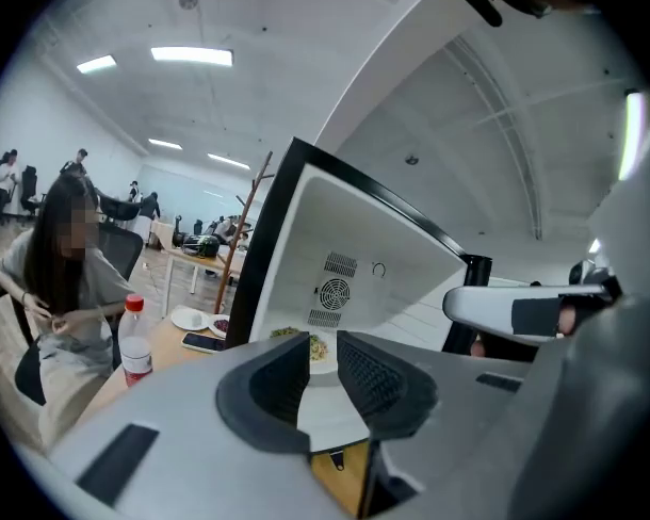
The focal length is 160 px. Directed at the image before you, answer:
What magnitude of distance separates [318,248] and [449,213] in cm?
454.3

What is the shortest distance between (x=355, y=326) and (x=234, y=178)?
4988 mm

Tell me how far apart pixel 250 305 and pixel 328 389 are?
14.42 inches

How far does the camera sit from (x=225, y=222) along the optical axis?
2538 mm

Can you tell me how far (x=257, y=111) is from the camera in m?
2.276

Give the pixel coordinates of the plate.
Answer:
(325, 364)

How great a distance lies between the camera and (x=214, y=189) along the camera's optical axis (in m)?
3.676

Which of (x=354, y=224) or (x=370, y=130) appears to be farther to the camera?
(x=370, y=130)

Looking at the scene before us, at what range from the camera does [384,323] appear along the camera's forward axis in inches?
16.60

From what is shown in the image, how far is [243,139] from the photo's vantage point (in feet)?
10.555

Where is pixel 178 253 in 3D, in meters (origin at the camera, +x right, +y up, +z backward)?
(-1.411, 0.058, -1.224)

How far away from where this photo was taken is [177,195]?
3.221 meters

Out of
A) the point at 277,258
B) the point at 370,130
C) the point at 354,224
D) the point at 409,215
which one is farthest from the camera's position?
the point at 370,130

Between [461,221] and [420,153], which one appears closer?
[420,153]

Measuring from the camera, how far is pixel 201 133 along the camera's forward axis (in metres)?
2.974

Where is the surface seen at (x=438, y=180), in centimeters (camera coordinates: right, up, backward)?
(227.4, 157.0, -262.4)

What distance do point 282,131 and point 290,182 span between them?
12.729 ft

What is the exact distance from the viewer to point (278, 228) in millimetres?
133
